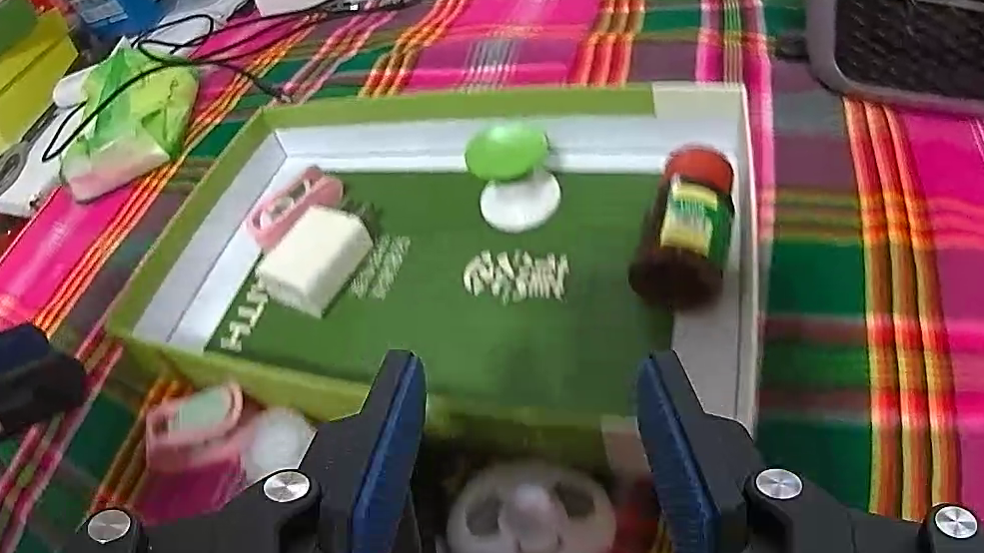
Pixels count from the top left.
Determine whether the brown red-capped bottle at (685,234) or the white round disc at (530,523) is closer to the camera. the white round disc
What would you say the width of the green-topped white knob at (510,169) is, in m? 0.034 m
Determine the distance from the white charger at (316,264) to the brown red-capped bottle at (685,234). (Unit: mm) 138 mm
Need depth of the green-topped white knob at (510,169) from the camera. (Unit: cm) 23.1 cm
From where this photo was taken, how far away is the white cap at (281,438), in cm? 17.9 cm
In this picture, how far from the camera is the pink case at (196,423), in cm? 18.3 cm
